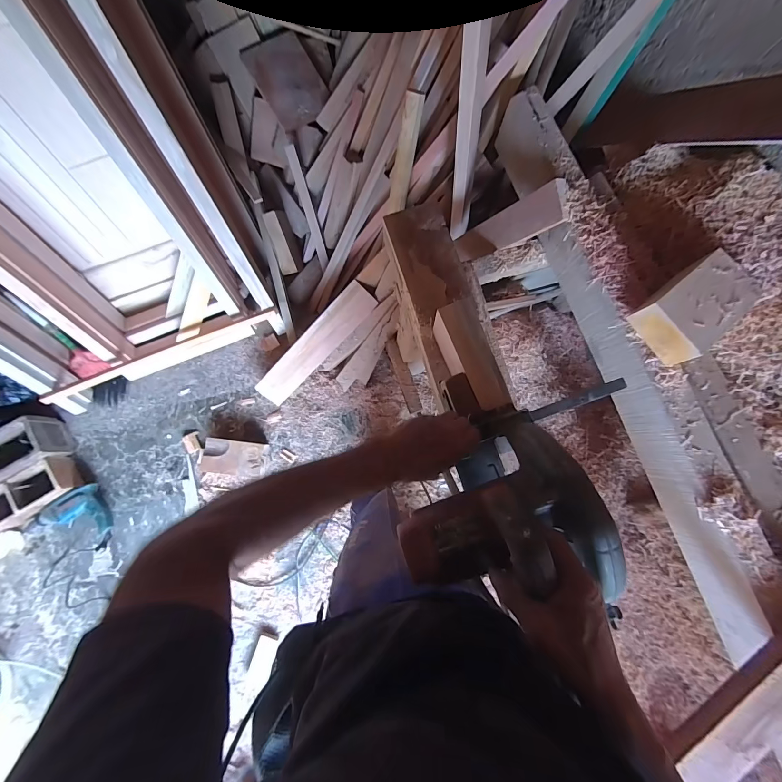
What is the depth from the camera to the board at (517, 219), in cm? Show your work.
Edges: (459, 257), (566, 192)
Physical size across the view ~ 27.6 cm
Size in the image = sqrt((566 - 459)**2 + (257 - 192)**2) = 125 px
Focal length ~ 340 px
Depth = focal length * physical size / size in the image = 340 * 27.6 / 125 = 75.1 cm
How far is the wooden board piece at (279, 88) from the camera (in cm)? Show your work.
Edges: (264, 40), (312, 122)
Physical size across the view ~ 32.3 cm
Size in the image = sqrt((312 - 264)**2 + (122 - 40)**2) = 95 px
Depth = focal length * physical size / size in the image = 340 * 32.3 / 95 = 115.6 cm
